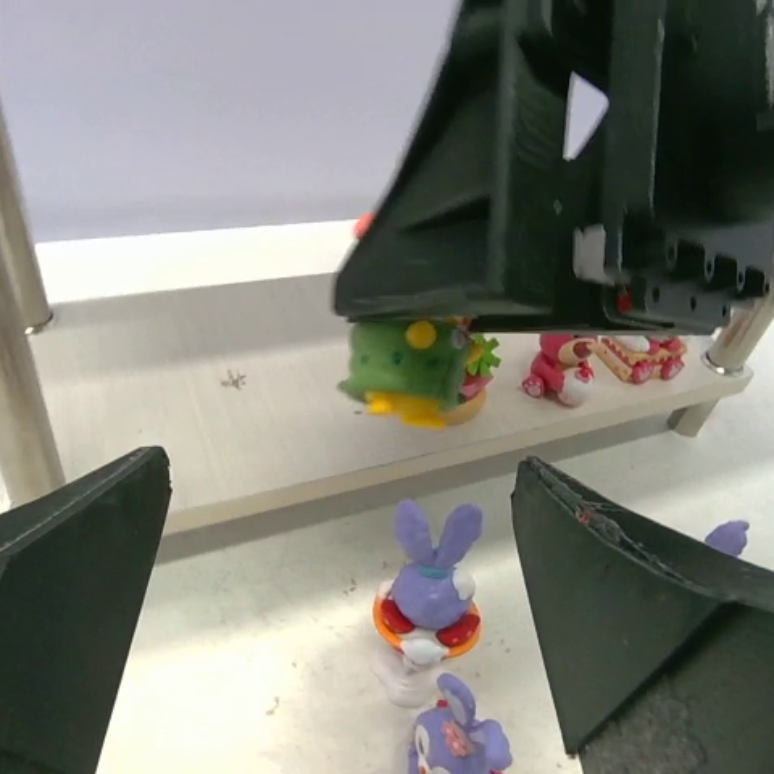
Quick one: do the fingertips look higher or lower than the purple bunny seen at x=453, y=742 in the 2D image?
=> In the 2D image, the fingertips appear higher than the purple bunny seen at x=453, y=742.
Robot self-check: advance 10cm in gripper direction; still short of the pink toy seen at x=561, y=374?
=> yes
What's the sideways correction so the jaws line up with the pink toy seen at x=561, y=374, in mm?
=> Around 128mm to the right.
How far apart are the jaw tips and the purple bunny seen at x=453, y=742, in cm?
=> Around 16.4cm, I'd say.
